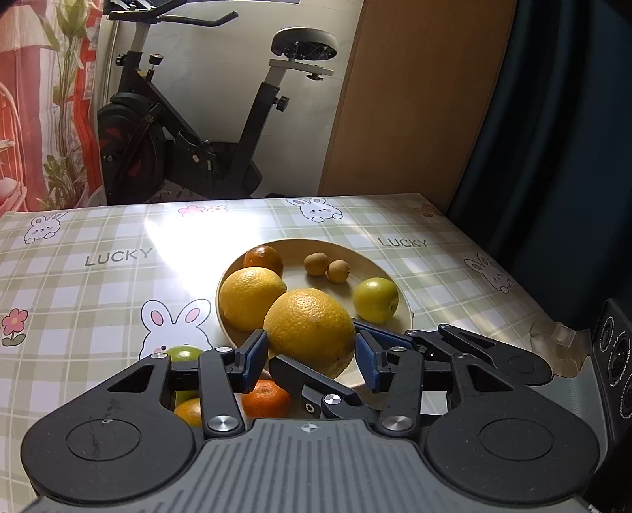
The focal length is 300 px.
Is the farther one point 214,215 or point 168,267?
point 214,215

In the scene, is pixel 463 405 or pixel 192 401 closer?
pixel 463 405

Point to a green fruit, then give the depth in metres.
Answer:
(374, 300), 0.280 metres

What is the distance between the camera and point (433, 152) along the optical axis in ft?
1.876

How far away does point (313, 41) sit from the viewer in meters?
0.623

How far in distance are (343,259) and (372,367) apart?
0.250 m

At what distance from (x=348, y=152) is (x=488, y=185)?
0.319 meters

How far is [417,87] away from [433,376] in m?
0.591

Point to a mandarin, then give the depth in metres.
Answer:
[265, 399], 0.194 metres

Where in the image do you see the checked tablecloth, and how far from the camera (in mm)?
(79,276), 268 mm

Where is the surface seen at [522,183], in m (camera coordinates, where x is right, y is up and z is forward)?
(0.419, 0.164, 0.454)

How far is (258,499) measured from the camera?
4.0cm

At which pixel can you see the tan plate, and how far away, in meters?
(363,268), 0.345 meters

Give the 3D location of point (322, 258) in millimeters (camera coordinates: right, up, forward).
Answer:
(15, 9, 331)

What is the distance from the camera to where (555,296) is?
1.250 feet

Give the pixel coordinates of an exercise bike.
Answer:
[190,130]

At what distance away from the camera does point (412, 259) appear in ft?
1.361

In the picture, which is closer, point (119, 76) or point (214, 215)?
point (214, 215)

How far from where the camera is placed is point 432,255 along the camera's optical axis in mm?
434

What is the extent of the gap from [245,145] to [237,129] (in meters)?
0.352

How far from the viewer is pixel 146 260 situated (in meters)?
0.314

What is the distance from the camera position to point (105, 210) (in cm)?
37.5
